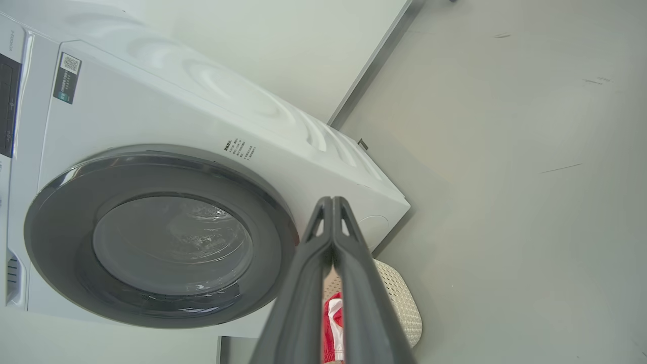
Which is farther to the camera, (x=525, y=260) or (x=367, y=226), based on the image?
(x=367, y=226)

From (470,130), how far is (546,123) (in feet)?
0.502

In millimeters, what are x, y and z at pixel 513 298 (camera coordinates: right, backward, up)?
(310, -392, -159)

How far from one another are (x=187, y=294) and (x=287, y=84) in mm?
802

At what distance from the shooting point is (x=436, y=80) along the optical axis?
706 mm

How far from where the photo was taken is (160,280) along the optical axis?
20.99 inches

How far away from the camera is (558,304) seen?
1.121ft

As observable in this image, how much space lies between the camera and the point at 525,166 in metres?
0.430

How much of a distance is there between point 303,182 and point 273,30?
689mm

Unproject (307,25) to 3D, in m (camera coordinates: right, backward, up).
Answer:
(-0.060, -0.853, 0.617)

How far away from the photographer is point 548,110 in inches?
16.52

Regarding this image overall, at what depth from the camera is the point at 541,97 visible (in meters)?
0.438

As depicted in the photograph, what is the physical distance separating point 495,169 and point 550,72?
0.202m

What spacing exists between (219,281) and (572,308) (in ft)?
2.153

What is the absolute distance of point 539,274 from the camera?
0.375 meters

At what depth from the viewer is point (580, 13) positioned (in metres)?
0.420

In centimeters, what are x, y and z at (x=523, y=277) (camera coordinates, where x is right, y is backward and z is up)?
(32.6, -39.2, -12.4)

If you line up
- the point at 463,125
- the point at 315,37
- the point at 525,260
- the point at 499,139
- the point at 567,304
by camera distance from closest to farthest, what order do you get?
the point at 567,304
the point at 525,260
the point at 499,139
the point at 463,125
the point at 315,37

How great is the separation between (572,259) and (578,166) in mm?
142

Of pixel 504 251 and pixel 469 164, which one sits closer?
pixel 504 251

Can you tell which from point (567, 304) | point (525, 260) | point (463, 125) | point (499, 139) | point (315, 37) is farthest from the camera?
point (315, 37)

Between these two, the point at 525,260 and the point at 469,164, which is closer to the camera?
the point at 525,260

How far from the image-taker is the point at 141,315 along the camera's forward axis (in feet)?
1.726
